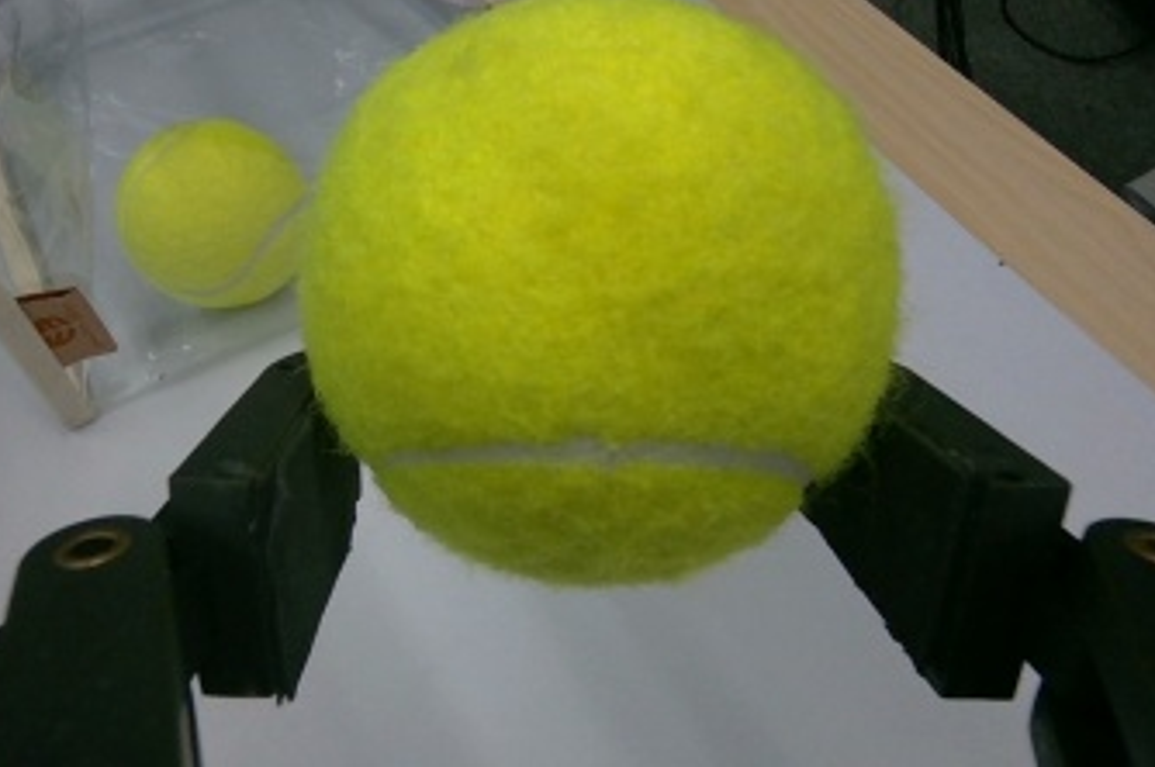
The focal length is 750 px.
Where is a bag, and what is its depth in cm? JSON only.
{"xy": [236, 43], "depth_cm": 36.5}
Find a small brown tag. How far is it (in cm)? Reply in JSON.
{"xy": [60, 329], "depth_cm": 23.9}
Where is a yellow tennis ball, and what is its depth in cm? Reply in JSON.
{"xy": [599, 285], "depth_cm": 5.9}
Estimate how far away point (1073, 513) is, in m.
0.255
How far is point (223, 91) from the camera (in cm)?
34.9
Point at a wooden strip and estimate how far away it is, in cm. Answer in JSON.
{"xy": [997, 181], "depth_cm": 35.1}
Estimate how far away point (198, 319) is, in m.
0.289
